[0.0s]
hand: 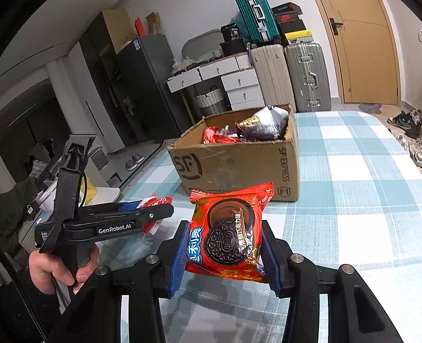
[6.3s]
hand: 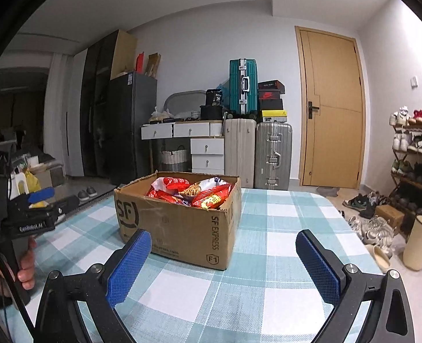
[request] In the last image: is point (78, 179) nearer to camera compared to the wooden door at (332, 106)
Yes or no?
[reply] no
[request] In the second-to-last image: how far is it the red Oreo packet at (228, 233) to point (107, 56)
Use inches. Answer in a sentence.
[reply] Between the red Oreo packet at (228, 233) and point (107, 56), the distance is 114.9 inches.
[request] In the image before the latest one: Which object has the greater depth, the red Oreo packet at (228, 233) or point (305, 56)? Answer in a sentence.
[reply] Out of the red Oreo packet at (228, 233) and point (305, 56), the one further from the camera is point (305, 56).
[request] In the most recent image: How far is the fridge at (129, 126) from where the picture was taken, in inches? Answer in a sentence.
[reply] The distance between the lens and the fridge at (129, 126) is 76.5 inches.
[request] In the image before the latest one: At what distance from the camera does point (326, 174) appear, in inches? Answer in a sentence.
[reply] The distance from the camera to point (326, 174) is 10.0 inches.
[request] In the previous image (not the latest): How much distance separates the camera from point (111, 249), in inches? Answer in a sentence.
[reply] Point (111, 249) is at a depth of 11.3 inches.
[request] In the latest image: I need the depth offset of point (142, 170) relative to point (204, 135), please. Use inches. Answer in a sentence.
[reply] Point (142, 170) is more remote from the camera than point (204, 135) by 14.6 inches.
